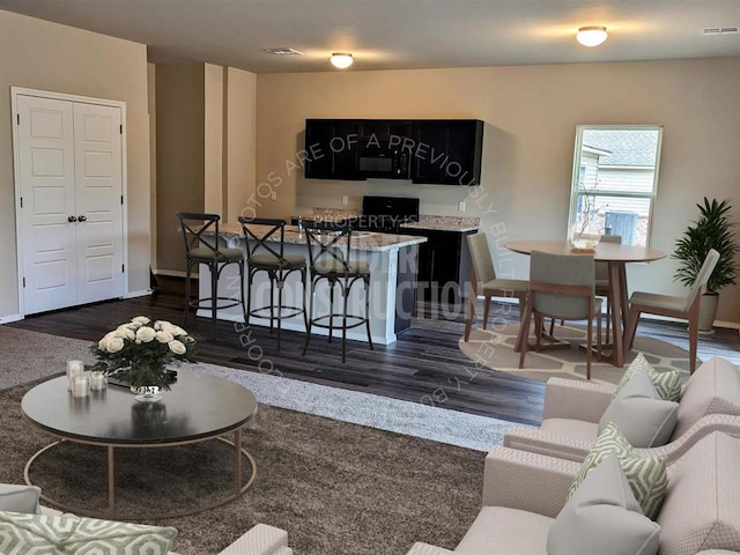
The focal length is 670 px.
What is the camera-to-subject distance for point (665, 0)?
4.52 metres

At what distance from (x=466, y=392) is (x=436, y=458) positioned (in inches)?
45.7

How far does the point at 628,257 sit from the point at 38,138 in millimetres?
5221

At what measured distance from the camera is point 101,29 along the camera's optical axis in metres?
6.30

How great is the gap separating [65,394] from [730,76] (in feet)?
21.5

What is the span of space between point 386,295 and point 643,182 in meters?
3.30

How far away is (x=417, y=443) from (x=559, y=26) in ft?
12.0

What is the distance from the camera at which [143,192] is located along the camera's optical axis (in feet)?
24.2

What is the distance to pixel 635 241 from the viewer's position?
7.20m

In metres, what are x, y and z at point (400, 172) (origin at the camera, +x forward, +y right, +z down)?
(7.92, 0.36, -1.24)

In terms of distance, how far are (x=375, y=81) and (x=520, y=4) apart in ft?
11.8

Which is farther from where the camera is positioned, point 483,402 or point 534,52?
point 534,52

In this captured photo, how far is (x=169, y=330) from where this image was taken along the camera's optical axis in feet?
9.81

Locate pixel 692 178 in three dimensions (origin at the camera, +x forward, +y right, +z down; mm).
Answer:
(6840, 3297, -1012)

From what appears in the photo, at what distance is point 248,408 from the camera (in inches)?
120

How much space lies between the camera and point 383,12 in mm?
5141

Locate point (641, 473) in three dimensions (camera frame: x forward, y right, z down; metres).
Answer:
(1.65, 0.67, 0.48)

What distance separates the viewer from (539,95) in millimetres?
7395

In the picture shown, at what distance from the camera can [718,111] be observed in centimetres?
666

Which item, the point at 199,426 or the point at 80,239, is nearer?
the point at 199,426

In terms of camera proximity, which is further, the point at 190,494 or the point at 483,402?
the point at 483,402

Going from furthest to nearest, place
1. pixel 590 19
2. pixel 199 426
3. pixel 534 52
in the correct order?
1. pixel 534 52
2. pixel 590 19
3. pixel 199 426

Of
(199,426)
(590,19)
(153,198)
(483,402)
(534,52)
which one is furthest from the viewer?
(153,198)
